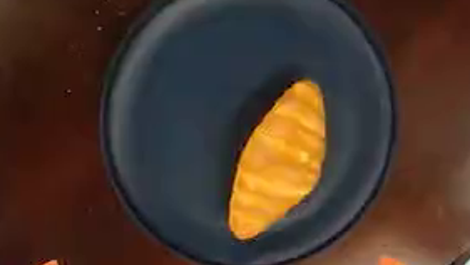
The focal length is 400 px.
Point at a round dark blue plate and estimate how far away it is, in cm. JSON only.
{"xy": [216, 51], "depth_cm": 34.4}
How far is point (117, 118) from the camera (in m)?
0.34
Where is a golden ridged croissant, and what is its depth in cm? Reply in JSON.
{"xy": [280, 165], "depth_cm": 32.7}
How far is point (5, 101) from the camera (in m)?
0.35
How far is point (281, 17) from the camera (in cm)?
33.9
